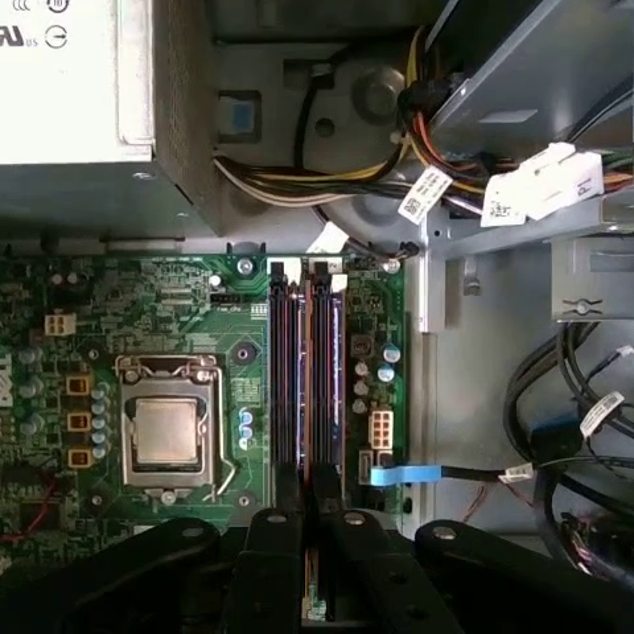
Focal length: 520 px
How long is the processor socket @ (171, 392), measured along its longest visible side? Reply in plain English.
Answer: Around 67 mm, longest side.
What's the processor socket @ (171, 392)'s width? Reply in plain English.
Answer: Maybe 48 mm.
